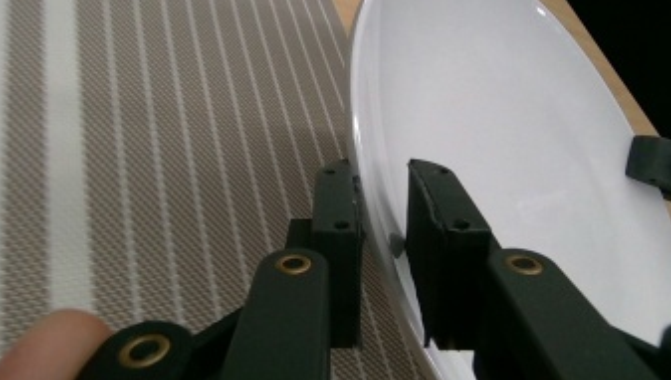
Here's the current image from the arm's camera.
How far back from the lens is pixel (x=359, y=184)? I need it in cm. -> About 9.9 cm
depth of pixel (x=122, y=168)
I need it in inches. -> About 6.3 in
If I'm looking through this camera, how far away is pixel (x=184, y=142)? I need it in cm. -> About 17.9 cm
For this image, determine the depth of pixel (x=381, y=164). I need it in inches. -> About 4.3 in
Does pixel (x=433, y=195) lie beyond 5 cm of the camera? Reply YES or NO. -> YES
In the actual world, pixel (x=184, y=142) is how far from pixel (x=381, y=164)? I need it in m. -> About 0.102 m
